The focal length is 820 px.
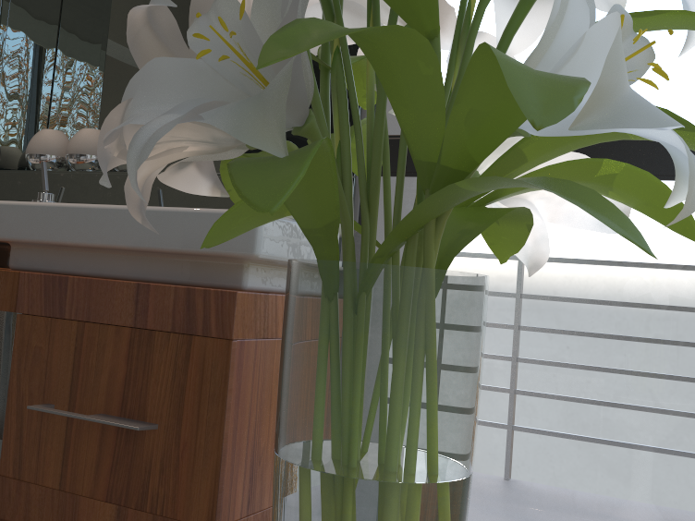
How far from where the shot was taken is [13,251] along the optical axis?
5.81ft

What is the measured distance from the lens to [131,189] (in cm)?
64

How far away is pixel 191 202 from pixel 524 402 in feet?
7.47

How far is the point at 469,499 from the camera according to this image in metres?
0.56

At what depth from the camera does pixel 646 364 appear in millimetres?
3776

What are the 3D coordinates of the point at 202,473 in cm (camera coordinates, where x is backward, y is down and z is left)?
(-141, 36, 25)

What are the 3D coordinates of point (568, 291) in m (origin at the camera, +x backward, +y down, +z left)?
(-3.92, 0.14, -1.04)

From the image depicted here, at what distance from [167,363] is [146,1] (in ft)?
4.52

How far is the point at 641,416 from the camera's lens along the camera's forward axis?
150 inches

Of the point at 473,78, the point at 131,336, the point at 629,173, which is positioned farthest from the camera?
the point at 131,336

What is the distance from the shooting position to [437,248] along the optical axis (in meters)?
0.54

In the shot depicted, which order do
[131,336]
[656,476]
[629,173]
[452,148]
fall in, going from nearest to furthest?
[452,148] → [629,173] → [131,336] → [656,476]

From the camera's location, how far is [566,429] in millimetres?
3778

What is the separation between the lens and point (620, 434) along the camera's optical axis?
12.2 feet

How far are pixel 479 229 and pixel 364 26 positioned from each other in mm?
231

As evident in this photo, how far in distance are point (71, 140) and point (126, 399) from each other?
1.02 m

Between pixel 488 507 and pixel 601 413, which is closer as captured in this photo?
pixel 601 413

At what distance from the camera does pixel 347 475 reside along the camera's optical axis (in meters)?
0.51

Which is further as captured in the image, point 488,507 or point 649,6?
point 488,507

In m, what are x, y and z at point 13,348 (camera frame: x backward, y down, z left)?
(-1.60, 0.18, 0.66)

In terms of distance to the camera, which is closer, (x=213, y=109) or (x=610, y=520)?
(x=213, y=109)

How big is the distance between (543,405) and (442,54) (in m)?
1.77

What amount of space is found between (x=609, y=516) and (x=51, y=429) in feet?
20.1
